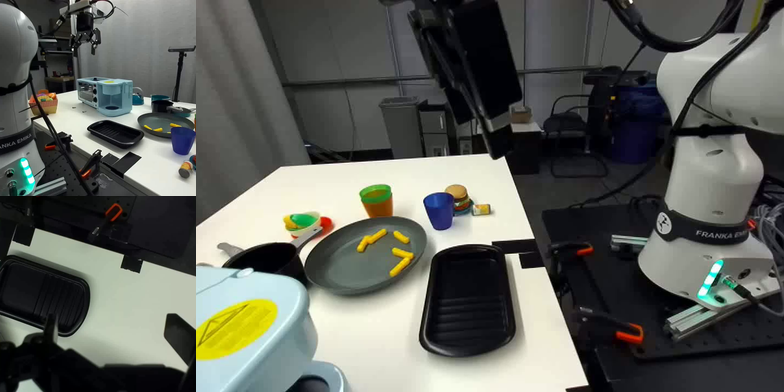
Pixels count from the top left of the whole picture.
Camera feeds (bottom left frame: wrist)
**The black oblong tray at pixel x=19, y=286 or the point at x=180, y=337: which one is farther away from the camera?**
The black oblong tray at pixel x=19, y=286

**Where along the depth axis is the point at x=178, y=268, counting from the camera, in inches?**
51.2 inches

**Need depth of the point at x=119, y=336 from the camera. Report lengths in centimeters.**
52.8 centimeters

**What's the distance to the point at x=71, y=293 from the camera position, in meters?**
0.515 meters

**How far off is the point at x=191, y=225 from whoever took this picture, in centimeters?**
51.7 centimeters

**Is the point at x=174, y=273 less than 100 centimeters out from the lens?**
Yes

